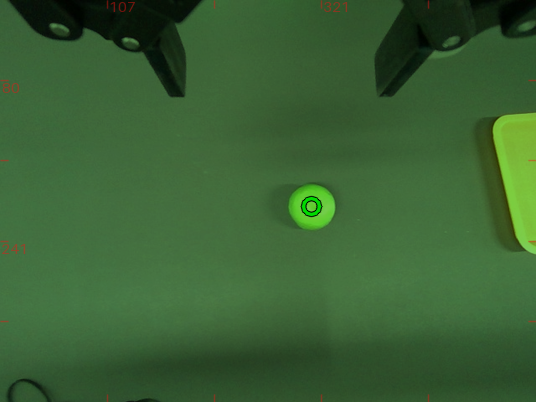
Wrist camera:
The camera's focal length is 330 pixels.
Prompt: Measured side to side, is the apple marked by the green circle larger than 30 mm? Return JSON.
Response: {"answer": true}

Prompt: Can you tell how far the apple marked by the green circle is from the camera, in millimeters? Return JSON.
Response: {"answer_mm": 523}

